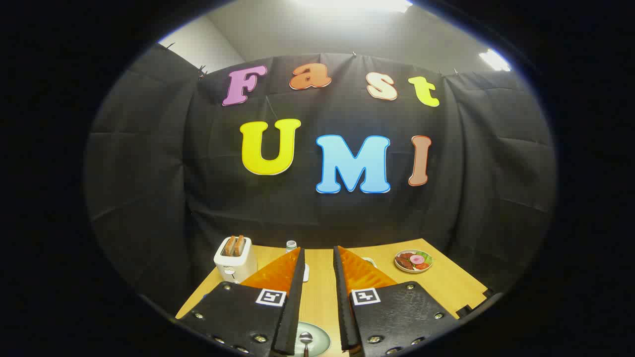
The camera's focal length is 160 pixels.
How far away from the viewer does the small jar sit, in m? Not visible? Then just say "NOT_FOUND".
0.565
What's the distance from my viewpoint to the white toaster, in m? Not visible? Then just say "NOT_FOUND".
0.417
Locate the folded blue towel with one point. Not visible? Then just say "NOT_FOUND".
NOT_FOUND
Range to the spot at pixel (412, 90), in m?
0.681
